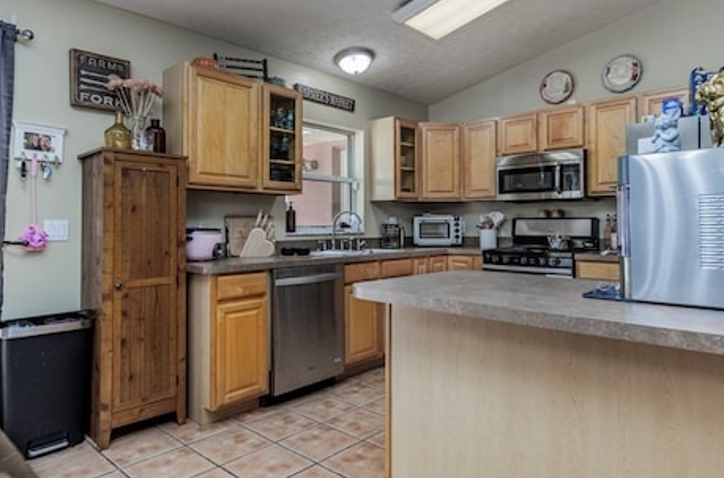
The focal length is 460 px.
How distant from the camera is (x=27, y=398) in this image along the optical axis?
2320 mm

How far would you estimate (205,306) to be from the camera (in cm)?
275

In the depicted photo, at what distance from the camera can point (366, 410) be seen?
2989mm

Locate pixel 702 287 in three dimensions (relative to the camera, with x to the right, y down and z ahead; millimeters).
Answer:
(874, 125, 1160)

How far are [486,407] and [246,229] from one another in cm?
249

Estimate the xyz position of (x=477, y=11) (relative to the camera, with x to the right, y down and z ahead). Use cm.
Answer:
(88, -173, 341)

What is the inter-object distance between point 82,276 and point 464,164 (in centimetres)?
349

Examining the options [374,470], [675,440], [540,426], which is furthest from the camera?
[374,470]

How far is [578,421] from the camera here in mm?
1295

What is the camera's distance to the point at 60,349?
7.91 ft

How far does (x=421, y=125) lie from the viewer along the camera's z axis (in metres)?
4.67

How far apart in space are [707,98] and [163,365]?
279 centimetres

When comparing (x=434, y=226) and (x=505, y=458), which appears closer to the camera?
(x=505, y=458)

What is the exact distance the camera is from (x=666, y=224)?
122 centimetres

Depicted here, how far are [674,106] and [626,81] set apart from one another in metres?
2.97

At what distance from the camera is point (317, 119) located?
4.14m

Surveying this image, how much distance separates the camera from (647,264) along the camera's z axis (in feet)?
4.12

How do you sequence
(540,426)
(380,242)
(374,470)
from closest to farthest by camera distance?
1. (540,426)
2. (374,470)
3. (380,242)

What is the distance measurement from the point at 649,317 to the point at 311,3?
9.47ft

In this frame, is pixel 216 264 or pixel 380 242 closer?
pixel 216 264

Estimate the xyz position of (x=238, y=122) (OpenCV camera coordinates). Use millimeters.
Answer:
(-840, -801, 3115)

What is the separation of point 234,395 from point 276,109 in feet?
6.76

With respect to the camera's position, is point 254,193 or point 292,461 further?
point 254,193
